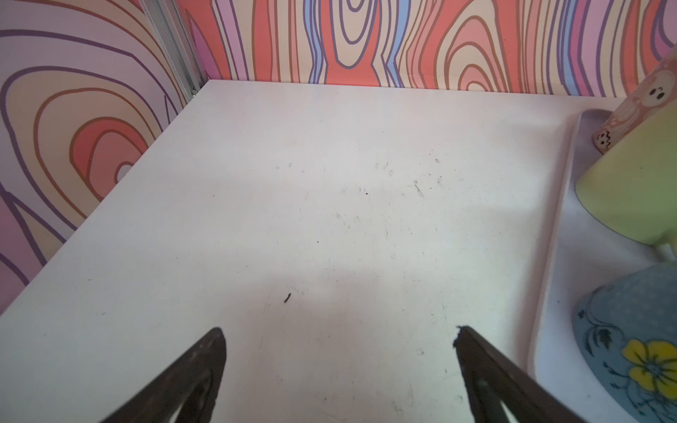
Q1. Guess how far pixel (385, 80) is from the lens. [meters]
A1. 0.404 meters

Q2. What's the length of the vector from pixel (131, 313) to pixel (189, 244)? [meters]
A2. 0.056 meters

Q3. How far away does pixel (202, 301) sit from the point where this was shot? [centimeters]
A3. 17.1 centimeters

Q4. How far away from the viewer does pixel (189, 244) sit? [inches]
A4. 7.9 inches

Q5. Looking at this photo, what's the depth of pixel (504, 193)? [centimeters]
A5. 23.6 centimeters

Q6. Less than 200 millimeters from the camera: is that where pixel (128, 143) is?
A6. no

